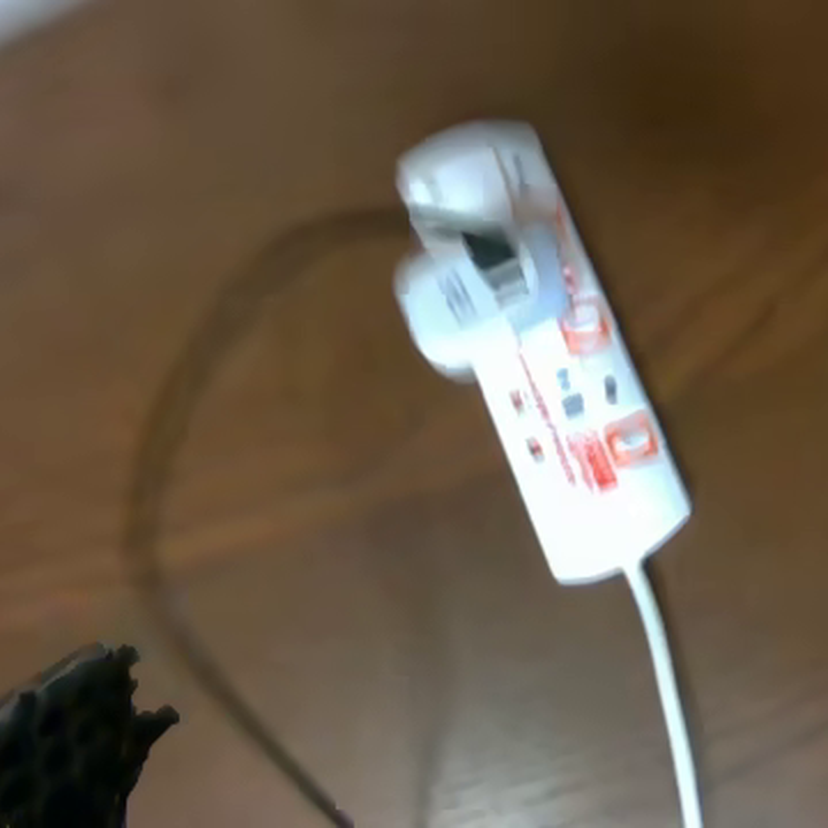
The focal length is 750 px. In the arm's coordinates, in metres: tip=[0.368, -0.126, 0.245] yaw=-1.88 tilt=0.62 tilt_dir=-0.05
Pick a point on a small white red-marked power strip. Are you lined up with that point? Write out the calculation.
Small white red-marked power strip: at (507, 309)
Where the gripper would land if it went straight down: (577, 580)
Error right in the picture ≈ -0.025 m
Error up in the picture ≈ 0.113 m
Picture right, in the arm's axes = (cos(yaw), sin(yaw)) = (cos(-1.88), sin(-1.88)) = (-0.304, -0.953)
Picture up, in the arm's axes = (-sin(yaw), cos(yaw)) = (0.953, -0.304)
Move = error right * picture right + error up * picture up = -0.025 * (-0.304, -0.953) + 0.113 * (0.953, -0.304) = (0.115, -0.011) m
Goal = tip + move = (0.368, -0.126) + (0.115, -0.011) = (0.483, -0.137) m
Distance to move = sqrt(0.115^2 + (-0.011)^2) = 0.116 m
Lined up (within 0.02 m)? 0.116 >= 0.02, so no
